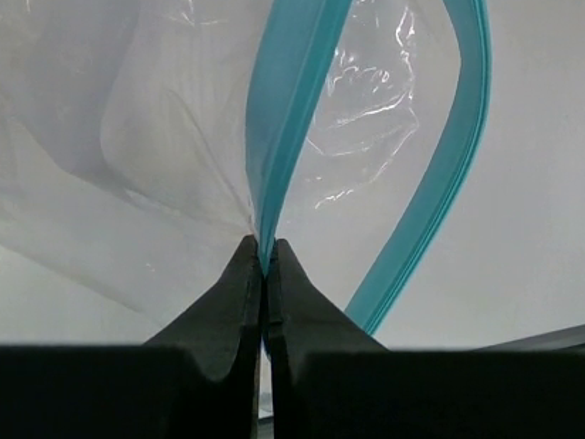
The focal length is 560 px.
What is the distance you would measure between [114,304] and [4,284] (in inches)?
2.08

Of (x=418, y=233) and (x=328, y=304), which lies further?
(x=418, y=233)

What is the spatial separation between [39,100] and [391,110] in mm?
175

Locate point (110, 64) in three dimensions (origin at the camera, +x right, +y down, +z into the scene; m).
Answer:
(-0.080, -0.068, 0.237)

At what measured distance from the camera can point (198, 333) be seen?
8.5 cm

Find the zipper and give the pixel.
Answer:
[310,44]

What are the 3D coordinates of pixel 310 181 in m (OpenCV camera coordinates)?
(0.009, -0.021, 0.297)

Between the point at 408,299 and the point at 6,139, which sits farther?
the point at 408,299

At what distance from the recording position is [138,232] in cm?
27.2

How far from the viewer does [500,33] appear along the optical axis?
1.002 ft

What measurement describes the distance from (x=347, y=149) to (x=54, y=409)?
272 mm

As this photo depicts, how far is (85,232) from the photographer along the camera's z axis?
0.26 meters

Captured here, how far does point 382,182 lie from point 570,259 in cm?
17.4

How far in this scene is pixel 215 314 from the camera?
0.09 meters

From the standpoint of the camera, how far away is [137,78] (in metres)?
0.24

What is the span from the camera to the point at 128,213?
26.6 centimetres

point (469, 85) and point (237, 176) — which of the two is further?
point (469, 85)

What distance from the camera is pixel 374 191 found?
1.034 ft
